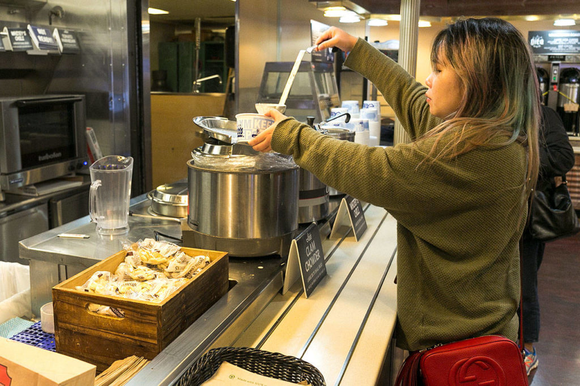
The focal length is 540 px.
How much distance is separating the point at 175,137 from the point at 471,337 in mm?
4786

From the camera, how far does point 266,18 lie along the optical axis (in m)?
4.18

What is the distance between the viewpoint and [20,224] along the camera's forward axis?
10.6ft

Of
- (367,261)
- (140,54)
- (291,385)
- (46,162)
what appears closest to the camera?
(291,385)

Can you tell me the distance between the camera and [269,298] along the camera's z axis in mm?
1503

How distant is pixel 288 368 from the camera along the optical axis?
107cm

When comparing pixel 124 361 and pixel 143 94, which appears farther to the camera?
pixel 143 94

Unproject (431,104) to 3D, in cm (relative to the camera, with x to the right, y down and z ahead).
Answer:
(35, -22, 134)

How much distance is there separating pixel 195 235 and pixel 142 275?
32 cm

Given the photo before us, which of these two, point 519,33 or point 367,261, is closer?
point 519,33

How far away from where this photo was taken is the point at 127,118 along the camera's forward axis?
13.7 feet

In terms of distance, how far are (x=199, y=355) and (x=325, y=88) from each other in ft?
9.52

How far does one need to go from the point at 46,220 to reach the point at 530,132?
304cm

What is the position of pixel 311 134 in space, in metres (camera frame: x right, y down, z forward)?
(0.05, -0.14, 1.28)

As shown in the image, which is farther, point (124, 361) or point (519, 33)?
point (519, 33)

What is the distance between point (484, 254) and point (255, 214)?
59cm

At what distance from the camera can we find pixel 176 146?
573 centimetres

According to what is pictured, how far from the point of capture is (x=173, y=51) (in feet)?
27.1

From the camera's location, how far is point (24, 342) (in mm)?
1329

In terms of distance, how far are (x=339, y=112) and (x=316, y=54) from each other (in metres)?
1.43

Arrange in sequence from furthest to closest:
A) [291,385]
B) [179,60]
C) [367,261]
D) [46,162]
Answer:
[179,60] → [46,162] → [367,261] → [291,385]

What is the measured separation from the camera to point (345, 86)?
530 cm

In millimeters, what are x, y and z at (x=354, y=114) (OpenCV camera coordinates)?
(384, -464, 3213)
